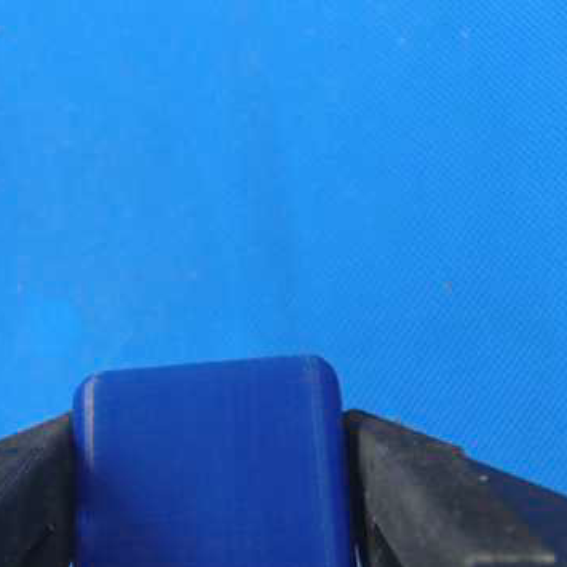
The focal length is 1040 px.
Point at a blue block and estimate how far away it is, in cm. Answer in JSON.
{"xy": [216, 535], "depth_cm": 12.4}
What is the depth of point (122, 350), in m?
0.240
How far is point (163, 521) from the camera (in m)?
0.125
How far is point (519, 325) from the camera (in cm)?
24.9
